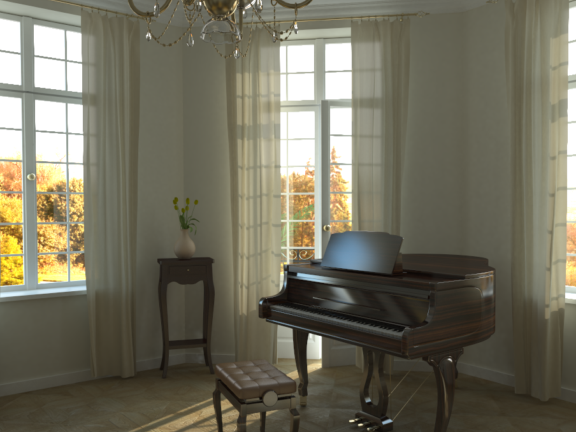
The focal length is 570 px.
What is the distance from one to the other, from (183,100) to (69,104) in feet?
3.66

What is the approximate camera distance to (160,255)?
5.73m

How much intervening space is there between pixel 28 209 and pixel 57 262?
576 millimetres

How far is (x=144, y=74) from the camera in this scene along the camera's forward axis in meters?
5.62

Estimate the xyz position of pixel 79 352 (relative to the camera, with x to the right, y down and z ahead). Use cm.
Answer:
(-195, 127, 523)

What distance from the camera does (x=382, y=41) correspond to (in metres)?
5.45

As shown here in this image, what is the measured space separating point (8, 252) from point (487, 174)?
14.7ft

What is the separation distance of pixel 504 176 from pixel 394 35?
1681 millimetres

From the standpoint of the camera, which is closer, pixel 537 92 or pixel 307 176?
pixel 537 92

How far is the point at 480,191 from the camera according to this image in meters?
5.35

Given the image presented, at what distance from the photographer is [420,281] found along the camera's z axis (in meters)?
3.46

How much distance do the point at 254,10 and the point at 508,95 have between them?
150 inches

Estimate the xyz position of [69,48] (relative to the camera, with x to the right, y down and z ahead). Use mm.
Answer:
(-2124, -1622, 5481)

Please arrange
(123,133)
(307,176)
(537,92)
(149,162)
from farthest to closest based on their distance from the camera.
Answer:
(307,176) → (149,162) → (123,133) → (537,92)

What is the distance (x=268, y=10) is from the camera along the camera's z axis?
18.6 ft

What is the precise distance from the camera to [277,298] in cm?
445

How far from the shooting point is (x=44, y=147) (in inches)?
210

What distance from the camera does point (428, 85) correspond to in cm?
554

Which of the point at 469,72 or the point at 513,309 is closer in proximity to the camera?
the point at 513,309

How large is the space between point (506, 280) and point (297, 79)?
291 centimetres

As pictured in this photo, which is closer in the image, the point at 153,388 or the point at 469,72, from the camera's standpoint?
the point at 153,388

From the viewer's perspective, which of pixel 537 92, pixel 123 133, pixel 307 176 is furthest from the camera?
pixel 307 176

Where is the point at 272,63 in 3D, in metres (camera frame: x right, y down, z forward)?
(-0.15, -1.51, 5.60)
